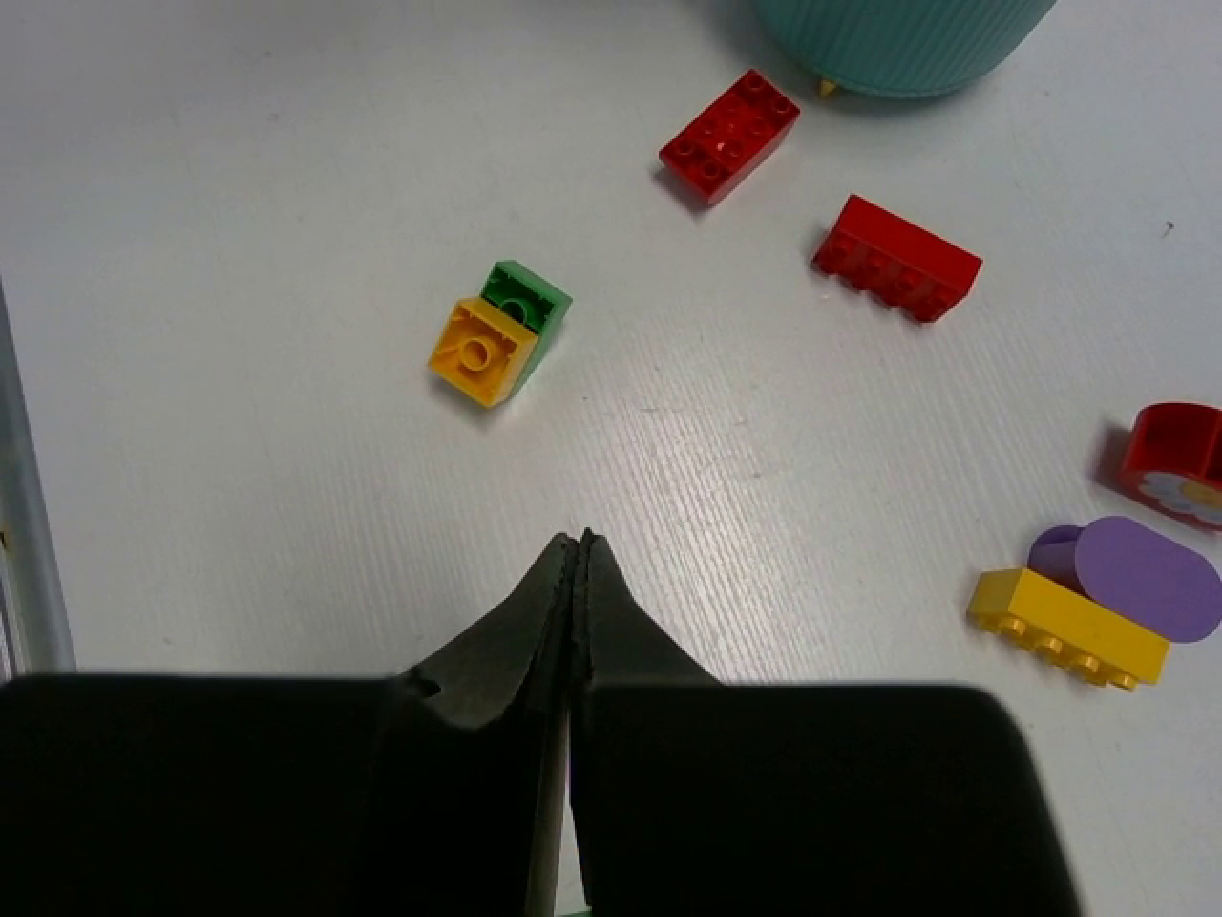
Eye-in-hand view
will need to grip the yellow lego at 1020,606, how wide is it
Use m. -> 0.028 m
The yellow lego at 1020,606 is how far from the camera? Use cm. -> 29.1 cm
